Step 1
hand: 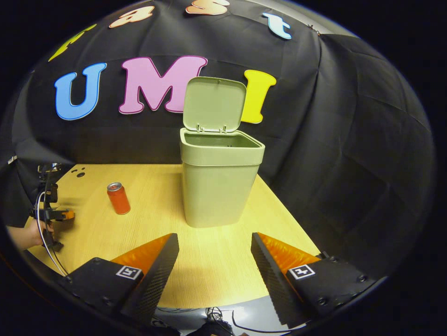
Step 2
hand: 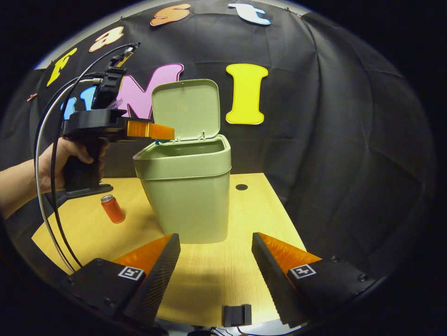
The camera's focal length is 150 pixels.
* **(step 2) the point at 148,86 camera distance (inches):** 18.7
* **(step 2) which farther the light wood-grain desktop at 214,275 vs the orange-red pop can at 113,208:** orange-red pop can
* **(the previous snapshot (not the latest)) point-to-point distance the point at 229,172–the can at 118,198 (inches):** 14.4
